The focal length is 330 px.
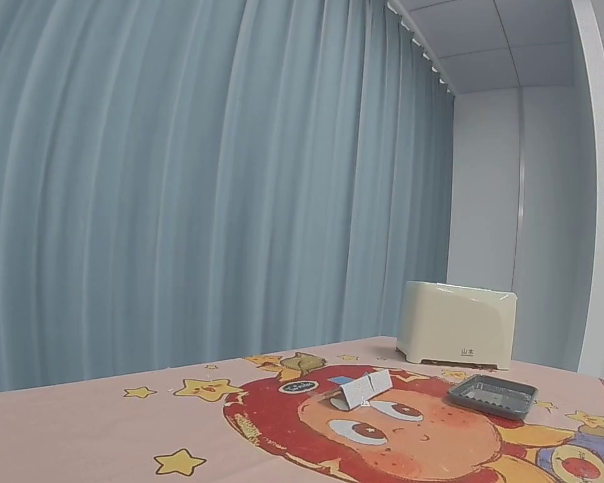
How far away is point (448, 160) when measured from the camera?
2783 millimetres

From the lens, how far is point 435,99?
259.7 cm

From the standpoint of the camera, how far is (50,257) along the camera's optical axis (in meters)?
0.72

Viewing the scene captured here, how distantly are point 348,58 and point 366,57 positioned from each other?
195 mm

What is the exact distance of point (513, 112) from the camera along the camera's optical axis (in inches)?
103.65

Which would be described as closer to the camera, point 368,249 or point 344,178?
point 344,178

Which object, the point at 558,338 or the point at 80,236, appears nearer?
the point at 80,236

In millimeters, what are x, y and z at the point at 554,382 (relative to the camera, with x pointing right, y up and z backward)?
(475, -234, -464)

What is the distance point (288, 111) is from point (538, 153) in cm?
233.6

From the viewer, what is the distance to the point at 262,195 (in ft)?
3.96

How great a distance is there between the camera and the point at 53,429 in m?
0.20

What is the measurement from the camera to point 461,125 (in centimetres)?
292.2

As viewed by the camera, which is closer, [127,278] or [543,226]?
[127,278]

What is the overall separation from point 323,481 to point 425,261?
237.6cm

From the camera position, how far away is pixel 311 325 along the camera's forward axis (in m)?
1.41

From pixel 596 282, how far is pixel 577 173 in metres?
1.12

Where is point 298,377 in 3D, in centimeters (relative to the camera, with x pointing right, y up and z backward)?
(-0.6, -18.8, -42.5)

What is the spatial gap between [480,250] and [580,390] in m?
2.45

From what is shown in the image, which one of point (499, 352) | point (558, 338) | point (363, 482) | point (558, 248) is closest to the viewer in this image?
point (363, 482)

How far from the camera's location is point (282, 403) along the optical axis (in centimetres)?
32.3

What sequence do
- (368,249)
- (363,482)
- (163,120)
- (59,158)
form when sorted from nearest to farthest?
(363,482), (59,158), (163,120), (368,249)

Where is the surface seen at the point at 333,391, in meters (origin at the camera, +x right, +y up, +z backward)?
(0.036, -0.168, -0.339)

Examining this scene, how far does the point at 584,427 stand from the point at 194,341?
3.290ft
